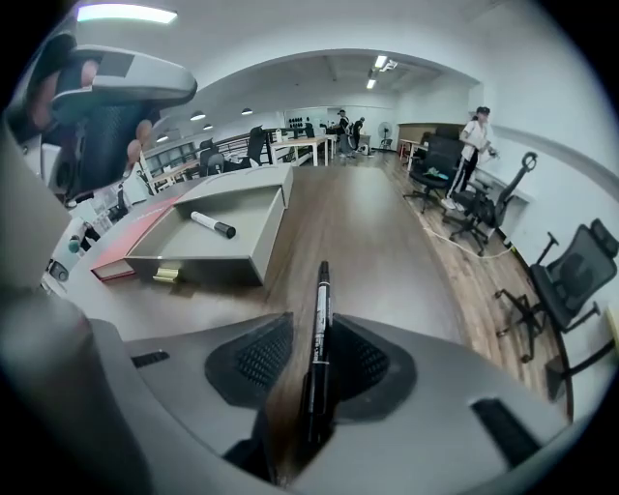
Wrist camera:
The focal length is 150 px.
Need depth of point (206,187) from the camera. Give it in centimeters. Reply in plain English.
Answer: The depth of point (206,187) is 26.3 cm.
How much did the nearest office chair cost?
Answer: Can't tell from the photo.
Taking 10 cm as the threshold, is point (363,206) beyond it from the camera?
Answer: yep
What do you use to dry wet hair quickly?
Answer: A hair dryer.
quick q: point (416,262) under 30 cm from the cam?
Answer: yep
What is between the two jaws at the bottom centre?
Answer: It is a black pen or marker.
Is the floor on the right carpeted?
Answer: No, it has a wood-look surface.
Estimate the distance between the camera and the box at (253,250). Give it in centimeters. Reply in plain English.
Answer: From the viewpoint of this photo, the box at (253,250) is 12.2 cm away.
